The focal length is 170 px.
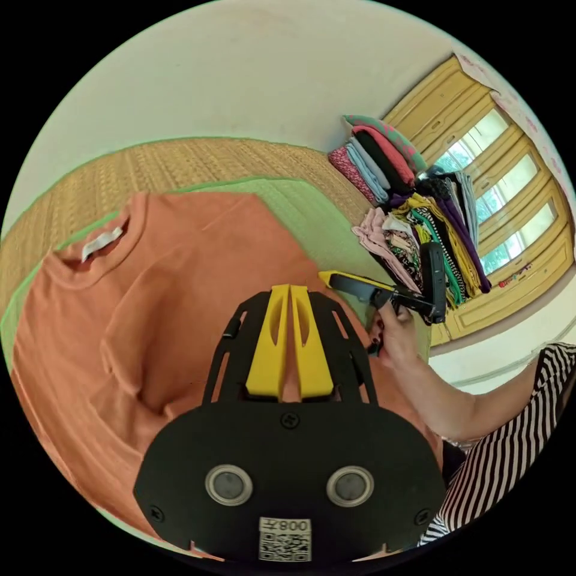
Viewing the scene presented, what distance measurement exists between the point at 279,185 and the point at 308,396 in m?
0.50

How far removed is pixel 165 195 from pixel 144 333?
0.23 metres

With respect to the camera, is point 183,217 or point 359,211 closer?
point 183,217

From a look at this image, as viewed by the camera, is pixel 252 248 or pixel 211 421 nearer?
pixel 211 421

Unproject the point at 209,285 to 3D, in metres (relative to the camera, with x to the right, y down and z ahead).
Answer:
(-0.120, -0.011, 0.231)

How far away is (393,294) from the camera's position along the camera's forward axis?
9.15 inches

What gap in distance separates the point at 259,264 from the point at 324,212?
12.60 inches

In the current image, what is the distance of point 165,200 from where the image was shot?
0.21 metres

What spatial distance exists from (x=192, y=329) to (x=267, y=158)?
0.59 m

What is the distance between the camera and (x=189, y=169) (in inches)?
11.40

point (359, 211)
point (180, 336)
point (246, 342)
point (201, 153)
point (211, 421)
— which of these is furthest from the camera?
point (359, 211)

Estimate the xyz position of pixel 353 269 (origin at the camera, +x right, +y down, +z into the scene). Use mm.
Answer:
(160, -61, 417)

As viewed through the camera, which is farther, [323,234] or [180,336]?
[323,234]

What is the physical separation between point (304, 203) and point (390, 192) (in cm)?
64.1

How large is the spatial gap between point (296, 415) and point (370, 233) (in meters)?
0.60

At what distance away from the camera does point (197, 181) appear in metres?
0.29

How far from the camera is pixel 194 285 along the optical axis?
22.0 cm

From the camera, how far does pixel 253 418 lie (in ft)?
0.16

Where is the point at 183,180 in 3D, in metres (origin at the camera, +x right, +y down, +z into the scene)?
(-0.233, -0.244, 0.270)

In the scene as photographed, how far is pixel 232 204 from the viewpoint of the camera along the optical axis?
0.28m

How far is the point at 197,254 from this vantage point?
232 mm

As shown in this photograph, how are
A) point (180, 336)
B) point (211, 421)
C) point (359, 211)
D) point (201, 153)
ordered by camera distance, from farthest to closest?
point (359, 211), point (201, 153), point (180, 336), point (211, 421)

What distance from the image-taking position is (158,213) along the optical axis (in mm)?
204
